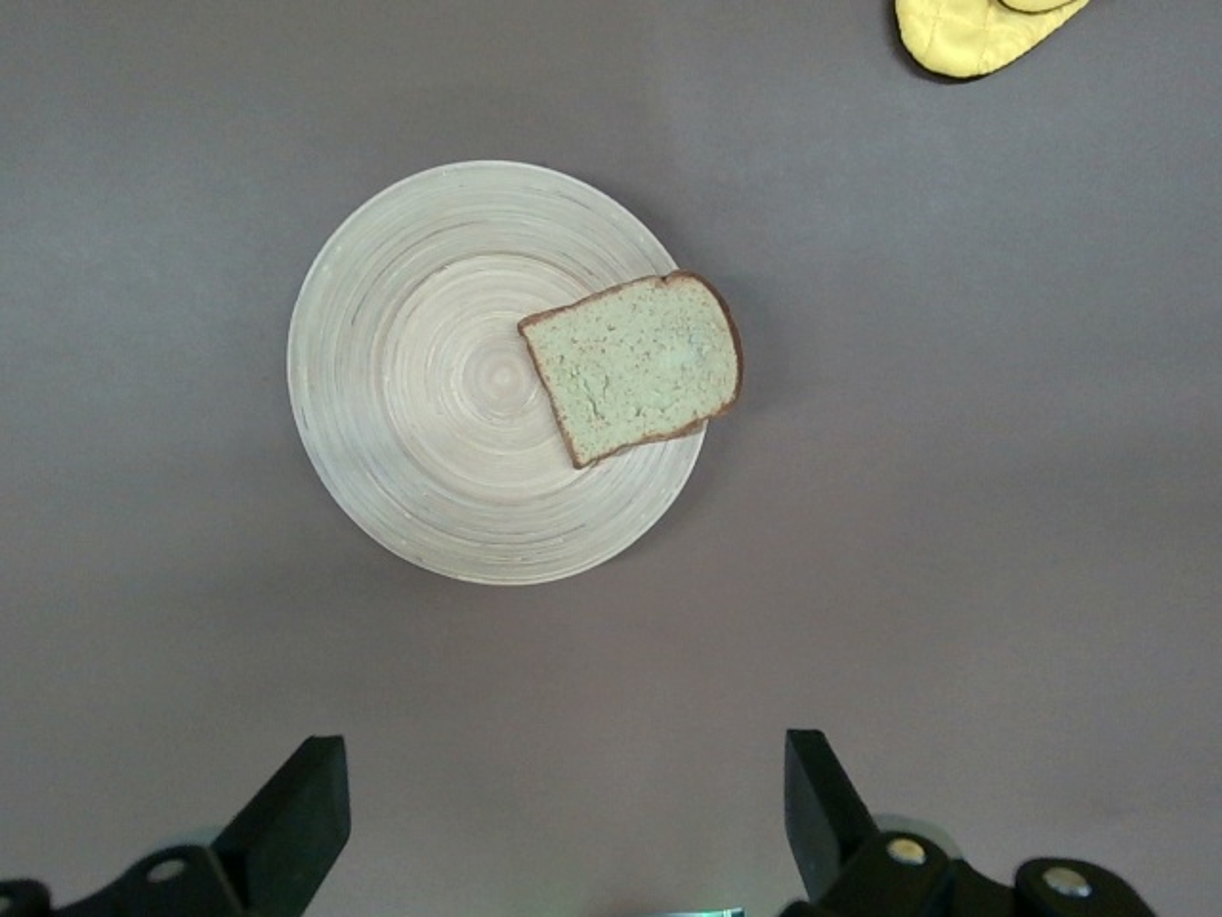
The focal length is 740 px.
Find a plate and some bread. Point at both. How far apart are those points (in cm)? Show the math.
Plate: at (422, 411), depth ≈ 56.0 cm
Bread: at (638, 362), depth ≈ 51.0 cm
Gap across the image ≈ 16.4 cm
Depth gap = 56.0 - 51.0 = 5.0 cm
Total distance = √(gap across the image² + depth gap²) = √(16.4² + 5.0²) = 17.1 cm
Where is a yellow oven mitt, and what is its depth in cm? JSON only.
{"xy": [961, 39], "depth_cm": 48.6}
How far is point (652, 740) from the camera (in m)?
0.630
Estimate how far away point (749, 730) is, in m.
0.626
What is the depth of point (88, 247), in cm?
54.6
